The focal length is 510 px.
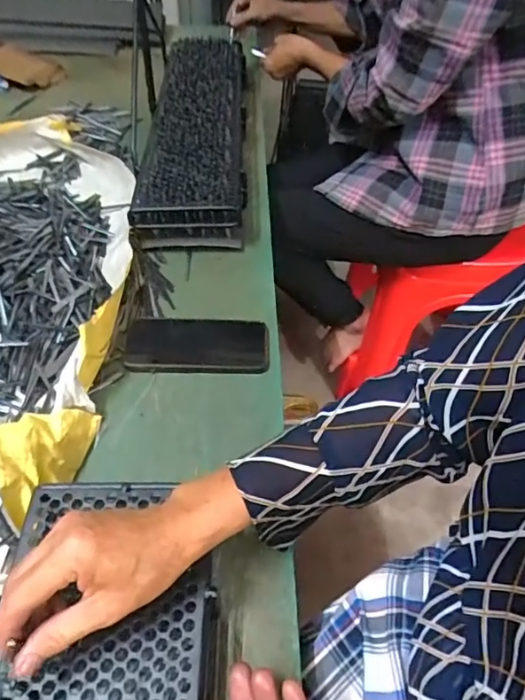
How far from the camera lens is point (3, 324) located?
22.78 inches

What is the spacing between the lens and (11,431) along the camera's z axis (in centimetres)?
43.9

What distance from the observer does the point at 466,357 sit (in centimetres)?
33.9

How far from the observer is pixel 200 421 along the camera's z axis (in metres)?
0.543

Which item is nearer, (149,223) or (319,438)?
(319,438)

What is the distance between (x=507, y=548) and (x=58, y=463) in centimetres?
37.4

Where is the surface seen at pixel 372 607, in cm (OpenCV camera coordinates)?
(9.6, 22.5, 44.7)

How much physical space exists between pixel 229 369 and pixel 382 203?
1.515 feet

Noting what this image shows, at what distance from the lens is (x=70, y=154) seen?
871 millimetres

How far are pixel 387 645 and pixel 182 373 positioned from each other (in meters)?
0.334

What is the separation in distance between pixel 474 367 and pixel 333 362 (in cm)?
94.2

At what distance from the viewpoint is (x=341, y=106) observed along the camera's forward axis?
0.873 metres

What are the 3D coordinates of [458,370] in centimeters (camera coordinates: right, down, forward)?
(13.2, 1.4, 34.5)

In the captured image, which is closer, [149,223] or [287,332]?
[149,223]

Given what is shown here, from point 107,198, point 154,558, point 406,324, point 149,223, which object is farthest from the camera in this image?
point 406,324

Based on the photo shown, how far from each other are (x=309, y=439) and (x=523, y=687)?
18.6 cm

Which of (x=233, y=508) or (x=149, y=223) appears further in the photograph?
(x=149, y=223)

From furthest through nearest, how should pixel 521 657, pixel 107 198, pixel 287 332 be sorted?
1. pixel 287 332
2. pixel 107 198
3. pixel 521 657

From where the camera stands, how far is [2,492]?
0.416m

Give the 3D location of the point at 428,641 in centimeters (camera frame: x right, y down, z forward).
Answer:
(12.7, 22.4, 39.2)

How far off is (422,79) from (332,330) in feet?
1.942

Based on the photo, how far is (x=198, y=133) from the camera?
2.617ft

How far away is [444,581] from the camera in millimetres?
420
